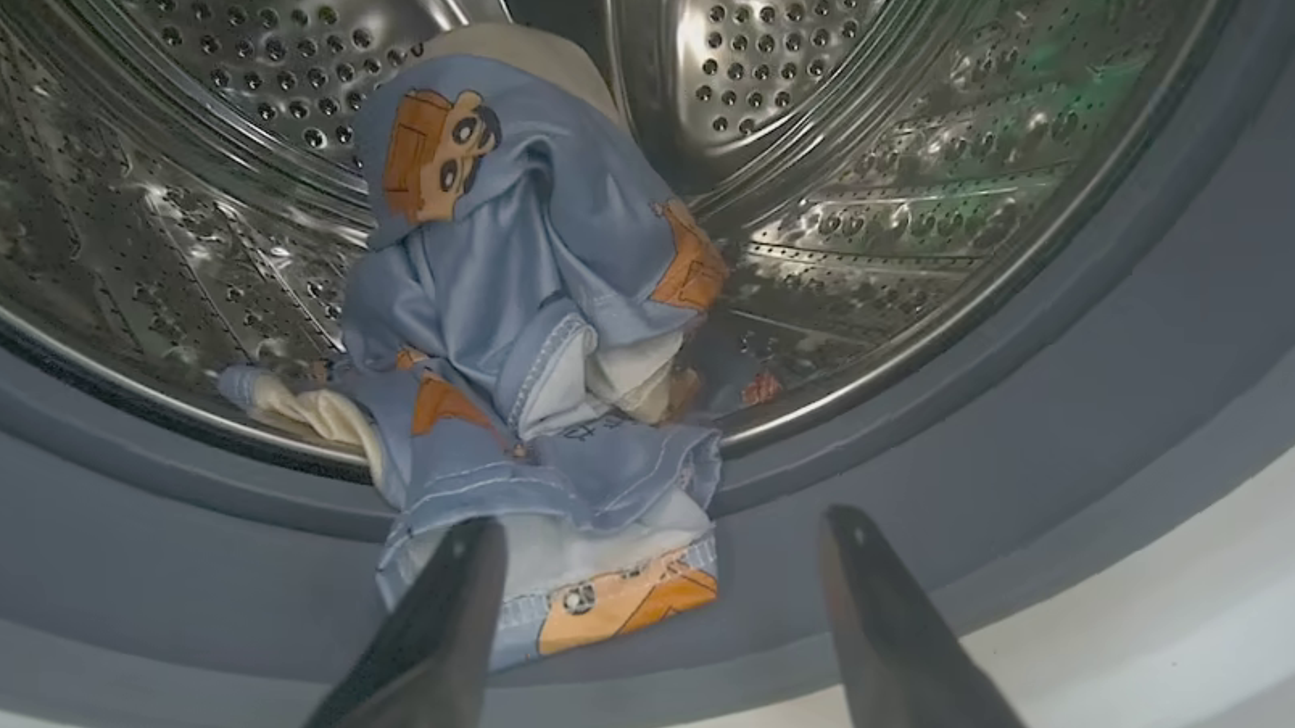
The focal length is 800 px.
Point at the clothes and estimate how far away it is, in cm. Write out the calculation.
Pixel: (524, 314)
Endpoints: (371, 473), (698, 225)
Apparent size = sqrt((698 - 371)^2 + (473 - 225)^2) = 410 px
True size: about 12.8 cm
Depth = focal length * true size / apparent size = 800 * 12.8 / 410 = 25.0 cm
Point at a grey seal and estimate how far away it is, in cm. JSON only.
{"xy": [1104, 376], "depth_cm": 18.0}
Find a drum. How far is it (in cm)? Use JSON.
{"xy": [878, 24], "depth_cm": 45.6}
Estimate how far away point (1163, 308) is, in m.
0.171
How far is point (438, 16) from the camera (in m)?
0.413
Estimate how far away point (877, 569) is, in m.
0.089
